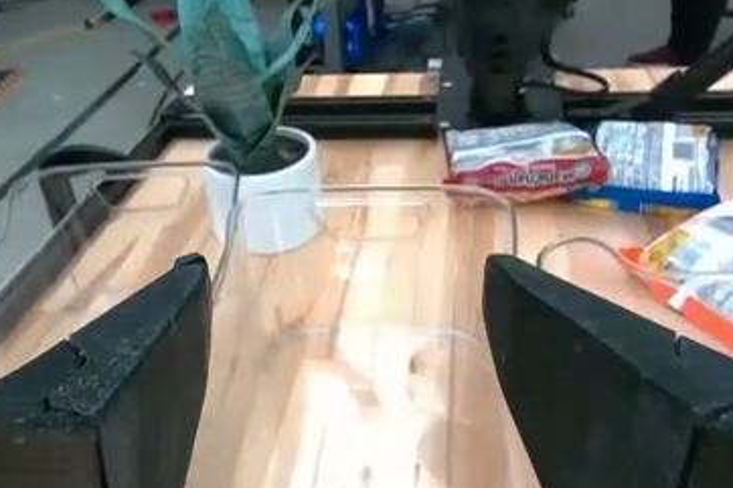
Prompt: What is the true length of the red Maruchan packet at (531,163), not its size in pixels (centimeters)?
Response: 13.0 centimeters.

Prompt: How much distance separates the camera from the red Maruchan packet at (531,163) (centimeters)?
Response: 56.7 centimeters.

